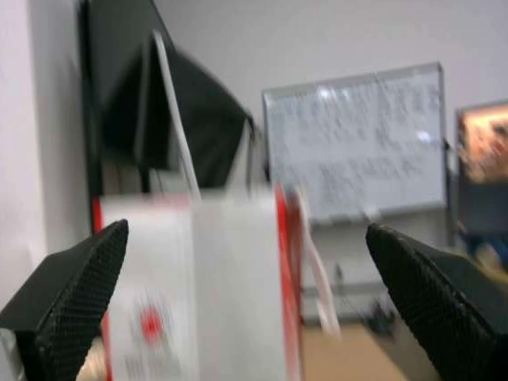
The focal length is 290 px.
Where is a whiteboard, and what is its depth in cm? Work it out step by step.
Location: (357, 141)
Edges: (269, 158), (443, 134)
Apparent size = √((443 - 269)² + (158 - 134)²) = 176 px
Real size ≈ 143.2 cm
Distance from the camera = focal length · real size / apparent size = 290 · 143.2 / 176 = 236.0 cm
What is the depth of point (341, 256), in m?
2.793
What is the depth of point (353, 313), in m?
2.801
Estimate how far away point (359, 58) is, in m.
2.478
